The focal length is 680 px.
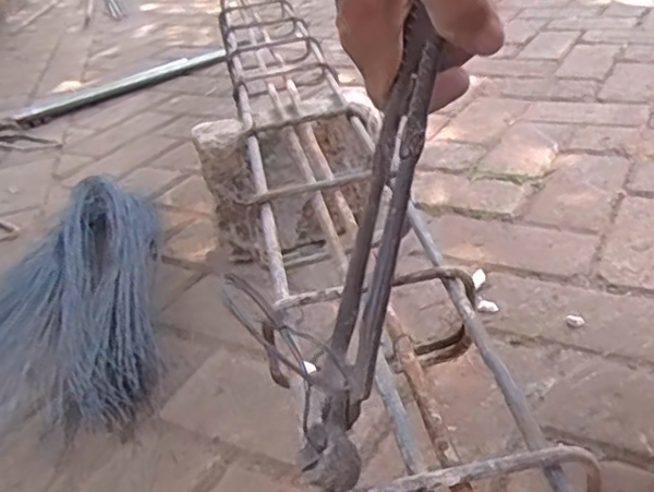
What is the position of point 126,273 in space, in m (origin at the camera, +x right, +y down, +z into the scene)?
(-0.209, 0.027, 0.744)

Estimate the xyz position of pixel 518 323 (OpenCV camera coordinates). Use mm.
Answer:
(184, 74, 640)

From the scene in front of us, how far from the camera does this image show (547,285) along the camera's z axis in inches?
26.76

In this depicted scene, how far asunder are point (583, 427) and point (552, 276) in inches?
7.88

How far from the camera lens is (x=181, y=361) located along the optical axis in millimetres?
670

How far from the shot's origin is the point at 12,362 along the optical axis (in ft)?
2.267

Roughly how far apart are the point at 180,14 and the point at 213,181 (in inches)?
57.35

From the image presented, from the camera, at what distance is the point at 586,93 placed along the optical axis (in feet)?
3.606

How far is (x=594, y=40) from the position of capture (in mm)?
1299

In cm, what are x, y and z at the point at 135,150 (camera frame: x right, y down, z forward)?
(-31.1, -16.0, 113.5)

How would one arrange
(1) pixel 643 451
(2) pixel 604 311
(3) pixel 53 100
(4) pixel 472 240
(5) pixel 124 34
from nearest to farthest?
(1) pixel 643 451 → (2) pixel 604 311 → (4) pixel 472 240 → (3) pixel 53 100 → (5) pixel 124 34

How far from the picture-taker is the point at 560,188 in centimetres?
83.8

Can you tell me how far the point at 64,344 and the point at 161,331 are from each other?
8.9 cm

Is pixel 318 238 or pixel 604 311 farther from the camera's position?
pixel 318 238

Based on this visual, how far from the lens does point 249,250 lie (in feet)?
2.572

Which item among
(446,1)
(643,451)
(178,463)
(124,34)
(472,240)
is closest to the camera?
(446,1)

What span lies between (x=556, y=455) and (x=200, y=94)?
1.164 m

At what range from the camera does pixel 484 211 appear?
820 mm

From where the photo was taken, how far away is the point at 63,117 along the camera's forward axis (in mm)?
1288

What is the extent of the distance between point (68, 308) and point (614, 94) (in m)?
0.882

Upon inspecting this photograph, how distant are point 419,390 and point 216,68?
1226 millimetres

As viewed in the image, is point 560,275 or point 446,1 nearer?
point 446,1

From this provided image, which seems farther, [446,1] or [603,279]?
[603,279]
